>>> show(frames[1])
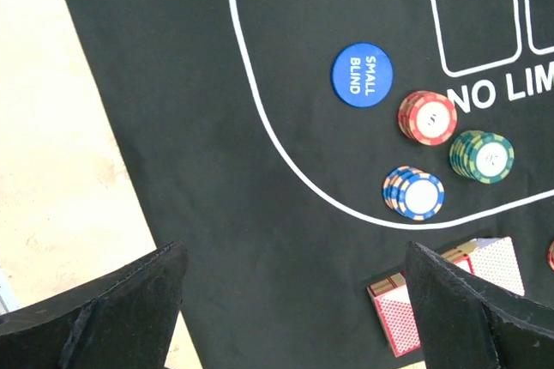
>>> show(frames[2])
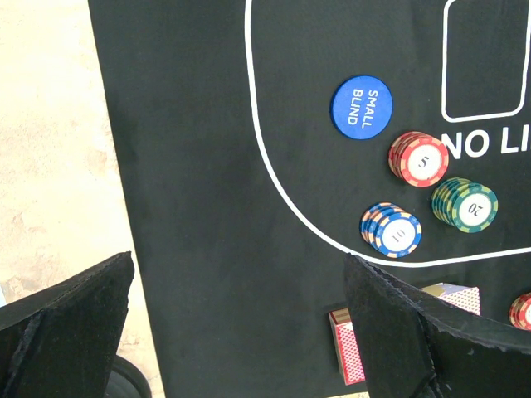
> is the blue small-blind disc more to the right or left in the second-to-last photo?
right
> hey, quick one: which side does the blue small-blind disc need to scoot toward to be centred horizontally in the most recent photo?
left
